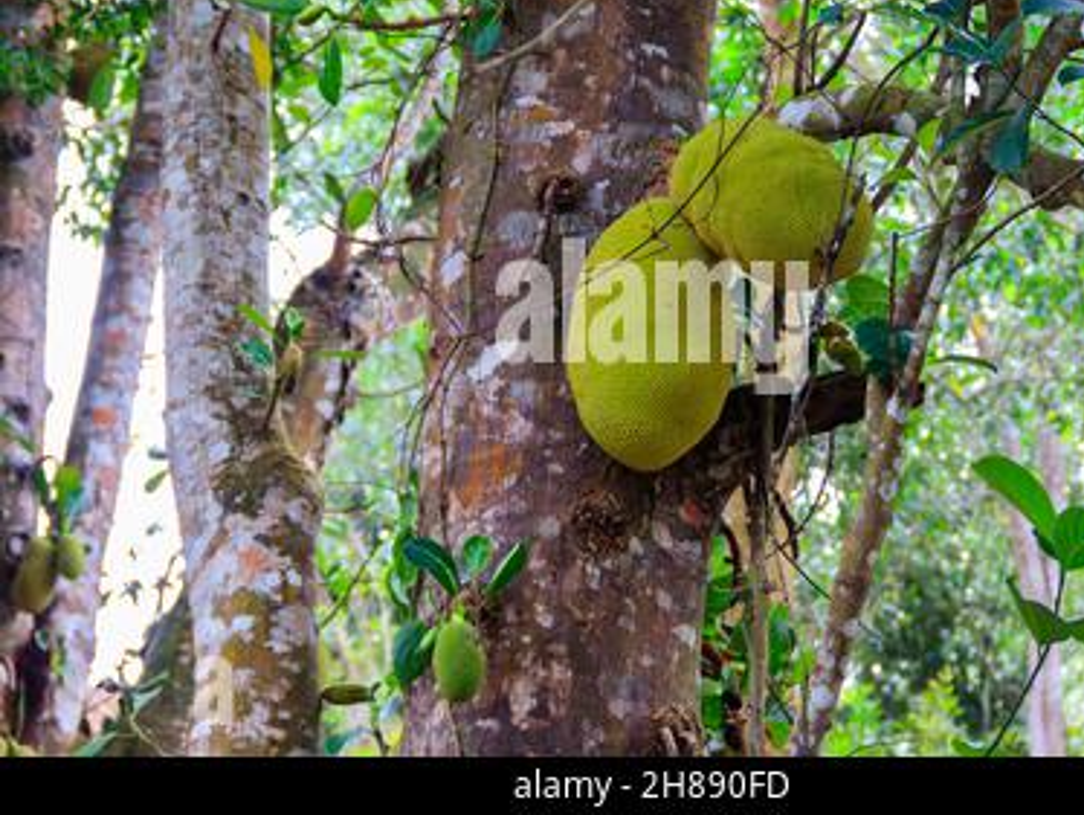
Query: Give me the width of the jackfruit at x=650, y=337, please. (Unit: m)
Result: 0.19 m.
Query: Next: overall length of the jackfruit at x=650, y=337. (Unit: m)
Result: 0.33 m.
